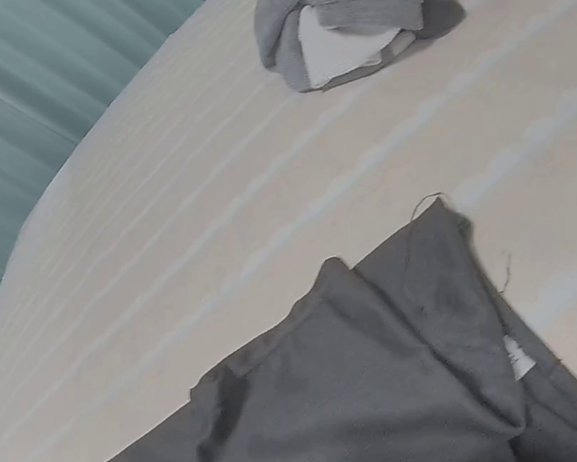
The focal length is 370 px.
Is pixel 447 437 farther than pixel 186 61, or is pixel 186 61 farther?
pixel 186 61

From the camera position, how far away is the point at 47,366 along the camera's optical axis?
45.2 centimetres

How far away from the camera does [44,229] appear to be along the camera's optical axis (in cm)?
92.8

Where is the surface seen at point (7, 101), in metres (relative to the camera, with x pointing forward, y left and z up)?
(1.271, 1.109, 0.602)

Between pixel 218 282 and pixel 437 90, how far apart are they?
0.735ft

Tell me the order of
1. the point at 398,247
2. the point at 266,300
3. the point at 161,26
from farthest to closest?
the point at 161,26 → the point at 266,300 → the point at 398,247

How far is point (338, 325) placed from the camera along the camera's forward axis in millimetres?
193

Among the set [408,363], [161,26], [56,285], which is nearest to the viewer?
[408,363]

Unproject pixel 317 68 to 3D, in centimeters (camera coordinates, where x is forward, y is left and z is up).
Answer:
(34.0, -2.8, 14.9)

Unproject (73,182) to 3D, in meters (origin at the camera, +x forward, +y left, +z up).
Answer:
(0.935, 0.584, 0.158)

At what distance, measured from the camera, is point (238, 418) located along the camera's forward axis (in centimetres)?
19.4

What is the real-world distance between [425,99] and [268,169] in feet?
0.472

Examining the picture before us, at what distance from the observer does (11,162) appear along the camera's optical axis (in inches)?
56.32

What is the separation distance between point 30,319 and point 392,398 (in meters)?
0.737

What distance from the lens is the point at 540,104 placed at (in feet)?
0.695

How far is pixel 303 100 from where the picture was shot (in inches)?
14.51

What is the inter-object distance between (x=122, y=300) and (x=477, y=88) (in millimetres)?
390

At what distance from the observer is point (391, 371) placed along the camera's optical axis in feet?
0.528

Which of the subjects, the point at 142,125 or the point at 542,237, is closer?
the point at 542,237

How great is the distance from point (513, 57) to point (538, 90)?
0.042m

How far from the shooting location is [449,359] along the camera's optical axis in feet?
0.498

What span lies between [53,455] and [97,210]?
43.3cm

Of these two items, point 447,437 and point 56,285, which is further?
point 56,285
